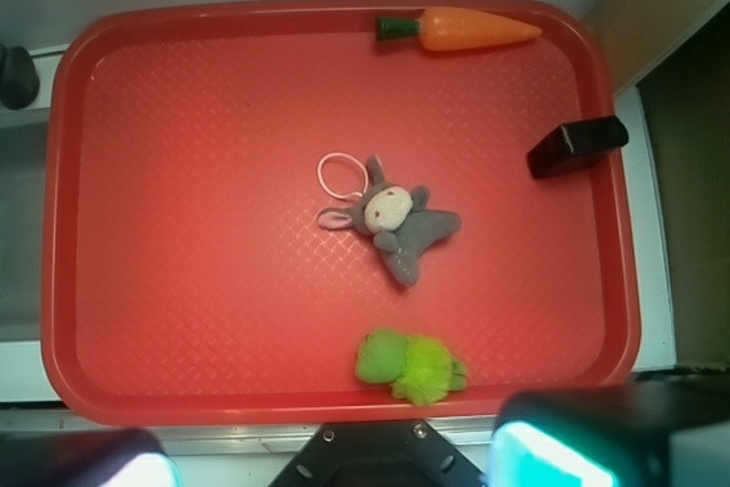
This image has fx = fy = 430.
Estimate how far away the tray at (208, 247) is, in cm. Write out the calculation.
True span ~ 41.0 cm
Edge pixels: (46, 221), (625, 200)
Span in the image = sqrt((625 - 46)**2 + (221 - 200)**2) = 579 px
Depth = focal length * true span / span in the image = 430 * 41.0 / 579 = 30.4 cm
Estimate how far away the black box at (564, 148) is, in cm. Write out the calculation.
True span ~ 6.6 cm
Edge pixels: (527, 159), (627, 131)
Span in the image = sqrt((627 - 527)**2 + (159 - 131)**2) = 104 px
Depth = focal length * true span / span in the image = 430 * 6.6 / 104 = 27.3 cm
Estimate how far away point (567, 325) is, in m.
0.299
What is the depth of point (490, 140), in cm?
31.1
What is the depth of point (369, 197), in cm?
28.9
